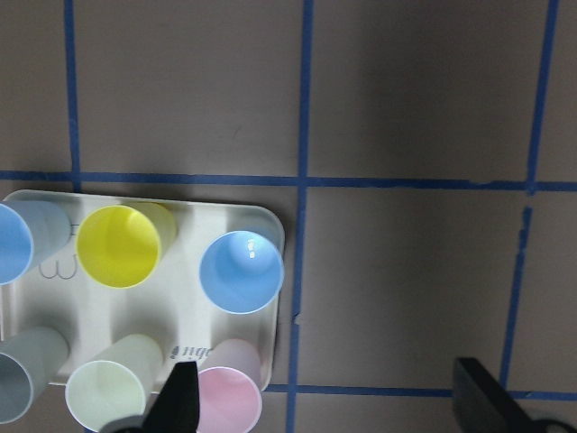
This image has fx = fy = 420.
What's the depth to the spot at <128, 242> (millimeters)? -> It's 417 mm away.
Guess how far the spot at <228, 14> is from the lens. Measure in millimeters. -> Roughly 406 mm from the viewpoint.
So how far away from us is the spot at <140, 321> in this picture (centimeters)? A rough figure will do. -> Roughly 46 cm from the viewpoint.
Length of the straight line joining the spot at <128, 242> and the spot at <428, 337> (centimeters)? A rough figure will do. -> The distance is about 34 cm.
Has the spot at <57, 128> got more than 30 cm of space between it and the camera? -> Yep
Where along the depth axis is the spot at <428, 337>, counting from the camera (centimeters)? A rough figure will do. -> That's 47 cm.
